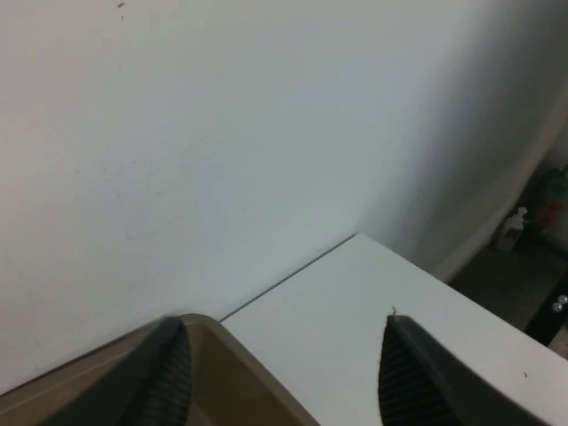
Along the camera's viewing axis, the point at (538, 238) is 2.383 m out.
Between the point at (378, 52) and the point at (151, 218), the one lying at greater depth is the point at (378, 52).
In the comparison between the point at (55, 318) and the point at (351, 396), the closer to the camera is the point at (55, 318).
